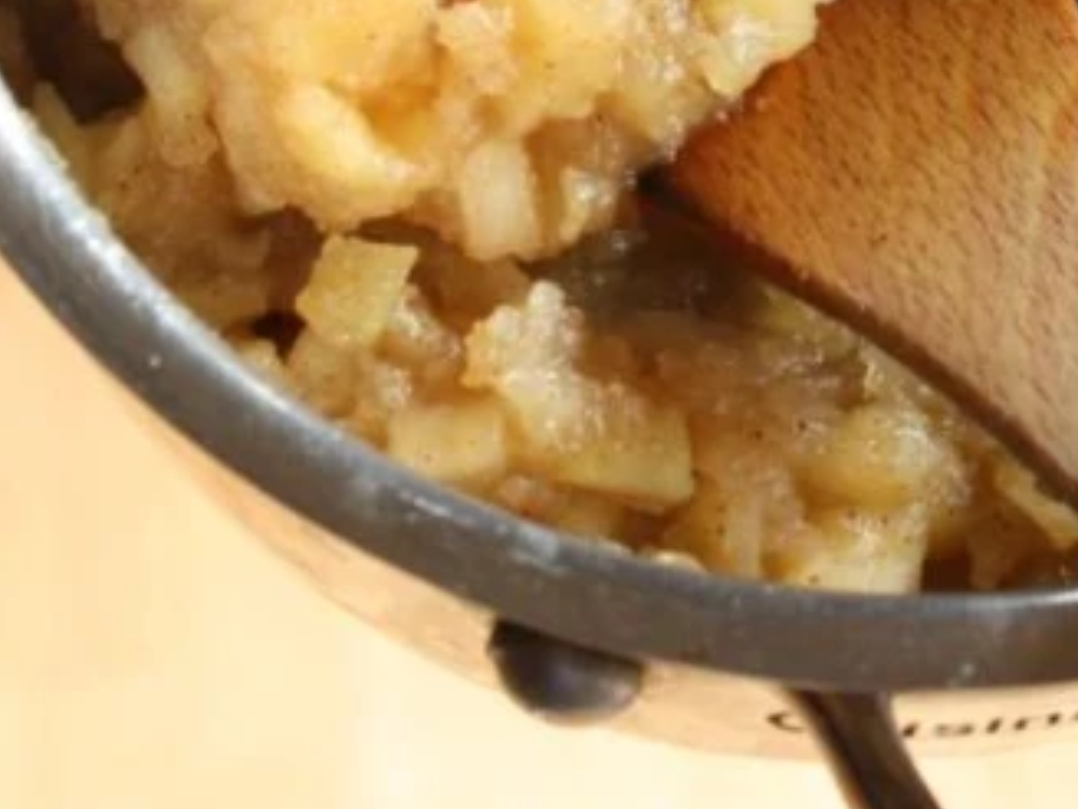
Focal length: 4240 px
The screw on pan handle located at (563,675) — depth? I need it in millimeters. 358
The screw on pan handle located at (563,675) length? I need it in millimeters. 13
